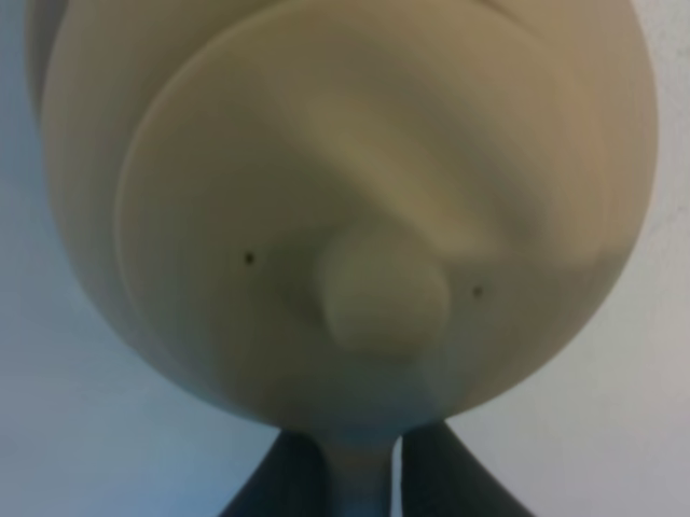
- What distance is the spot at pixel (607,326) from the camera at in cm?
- roughly 18.4 cm
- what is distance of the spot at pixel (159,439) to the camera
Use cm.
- roughly 19.8 cm
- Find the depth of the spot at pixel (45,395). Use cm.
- roughly 18.8 cm
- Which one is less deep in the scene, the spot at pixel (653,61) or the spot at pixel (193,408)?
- the spot at pixel (653,61)
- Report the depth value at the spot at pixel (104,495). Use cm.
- roughly 21.0 cm
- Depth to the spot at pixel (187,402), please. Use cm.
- roughly 18.9 cm
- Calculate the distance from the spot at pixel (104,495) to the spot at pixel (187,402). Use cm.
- roughly 5.1 cm
